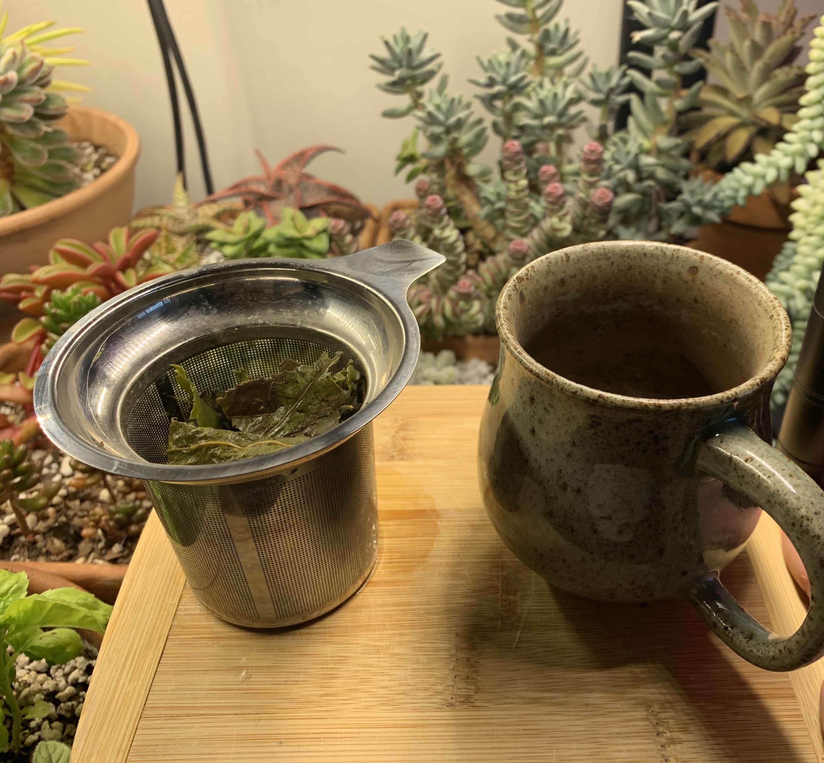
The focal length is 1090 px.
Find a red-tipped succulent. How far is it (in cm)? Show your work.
Pixel: (296, 190)
Endpoints: (205, 198), (370, 212)
Apparent size = sqrt((370 - 205)^2 + (212 - 198)^2) = 166 px
Real size ≈ 8.1 cm
Distance from the camera = focal length * real size / apparent size = 1090 * 8.1 / 166 = 53.2 cm
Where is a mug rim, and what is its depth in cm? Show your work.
Pixel: (651, 403)
Endpoints: (495, 326), (789, 349)
Apparent size = sqrt((789 - 495)^2 + (349 - 326)^2) = 295 px
Real size ≈ 7.1 cm
Distance from the camera = focal length * real size / apparent size = 1090 * 7.1 / 295 = 26.2 cm
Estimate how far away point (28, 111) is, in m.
0.455
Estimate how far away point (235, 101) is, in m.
0.590
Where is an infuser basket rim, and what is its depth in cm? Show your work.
Pixel: (241, 465)
Endpoints: (40, 423), (416, 334)
Apparent size = sqrt((416 - 40)^2 + (423 - 334)^2) = 386 px
Real size ≈ 9.6 cm
Distance from the camera = focal length * real size / apparent size = 1090 * 9.6 / 386 = 27.1 cm
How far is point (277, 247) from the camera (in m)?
0.471
